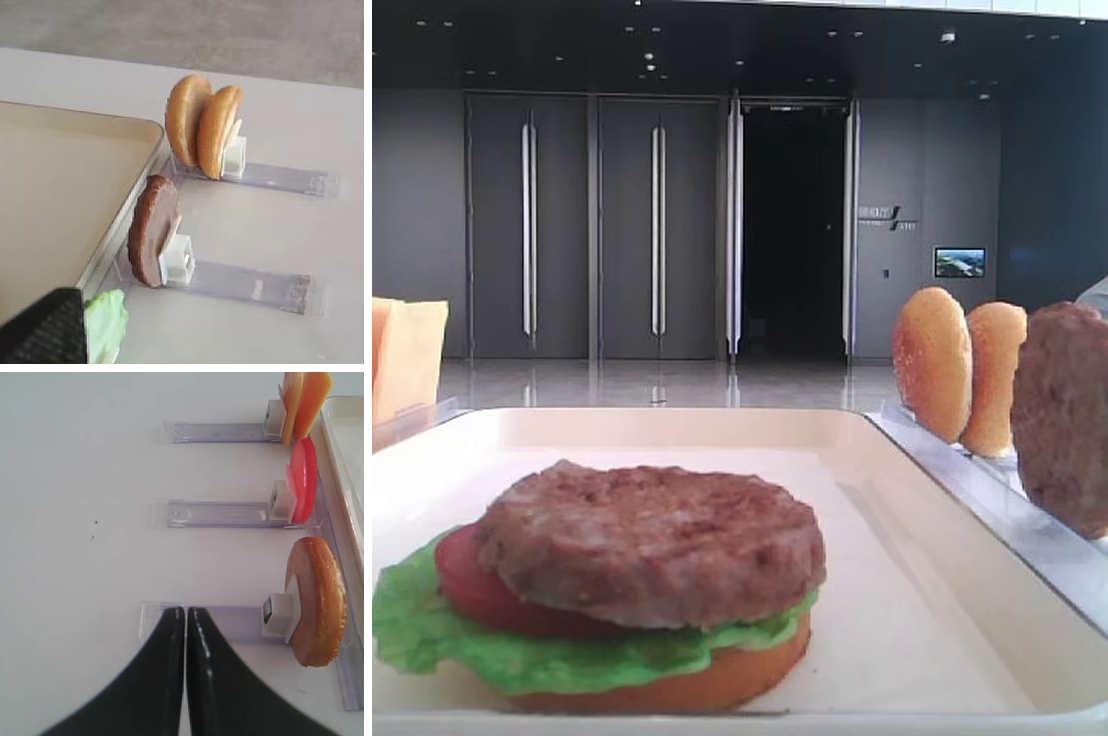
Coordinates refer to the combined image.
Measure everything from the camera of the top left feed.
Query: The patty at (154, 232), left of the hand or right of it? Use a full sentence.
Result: The lateral correction needed for the patty at (154, 232) is to the left.
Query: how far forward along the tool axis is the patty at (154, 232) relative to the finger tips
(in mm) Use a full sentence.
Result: Counting only the direction the gripper points, the patty at (154, 232) is ahead of the jaw tips by 272 mm.
